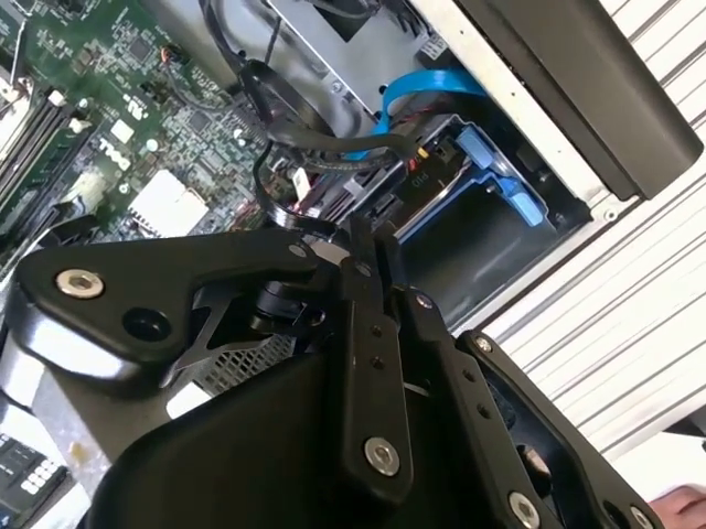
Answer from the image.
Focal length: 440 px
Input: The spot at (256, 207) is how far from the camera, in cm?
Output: 32.7 centimeters
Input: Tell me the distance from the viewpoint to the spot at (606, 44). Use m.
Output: 0.152 meters
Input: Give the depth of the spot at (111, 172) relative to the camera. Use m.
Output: 0.327 meters
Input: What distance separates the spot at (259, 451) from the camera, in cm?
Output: 6.6 centimeters
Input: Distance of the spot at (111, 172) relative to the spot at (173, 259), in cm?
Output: 28.8 centimeters
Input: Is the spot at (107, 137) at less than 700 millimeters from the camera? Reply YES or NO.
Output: YES
